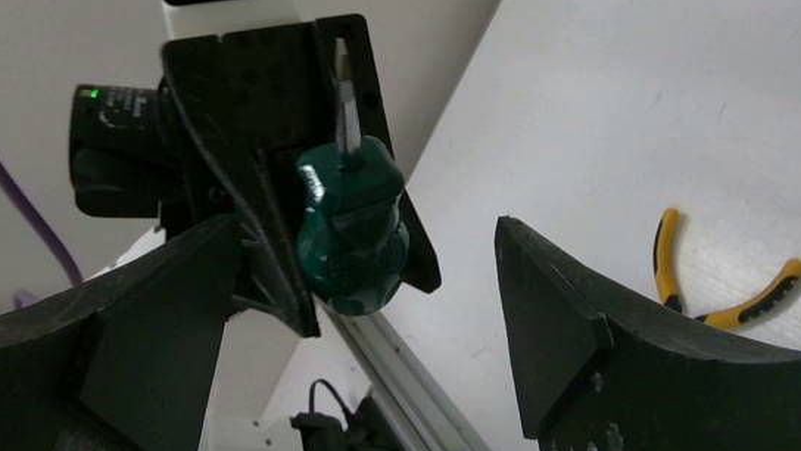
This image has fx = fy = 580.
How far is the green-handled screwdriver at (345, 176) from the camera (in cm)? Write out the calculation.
Actual span ≈ 2.7 cm
Edges: (301, 176), (402, 176)
Apparent span = 402 - 301 = 101 px
Distance = focal length * actual span / apparent span = 580 * 2.7 / 101 = 15.5 cm
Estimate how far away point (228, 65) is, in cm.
23.1
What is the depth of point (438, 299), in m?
0.69
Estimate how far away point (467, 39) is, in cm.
85.6
